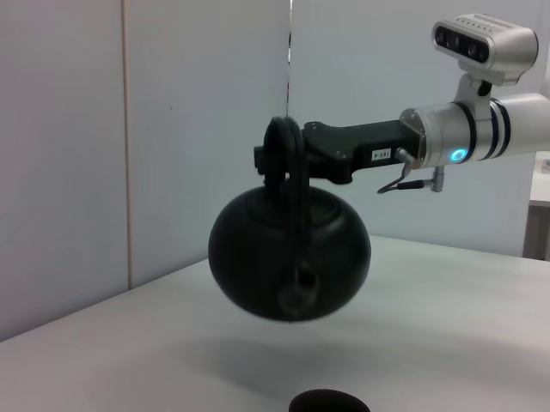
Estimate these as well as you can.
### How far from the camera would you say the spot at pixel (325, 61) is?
886 mm

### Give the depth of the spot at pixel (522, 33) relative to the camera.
375 mm

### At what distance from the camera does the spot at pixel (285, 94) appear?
913 mm

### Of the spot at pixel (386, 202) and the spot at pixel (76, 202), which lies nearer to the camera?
the spot at pixel (76, 202)

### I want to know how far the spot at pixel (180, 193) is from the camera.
679 mm

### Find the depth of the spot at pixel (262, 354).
460 mm

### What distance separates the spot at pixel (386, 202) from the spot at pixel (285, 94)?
254 mm

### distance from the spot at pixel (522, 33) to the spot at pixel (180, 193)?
437 mm

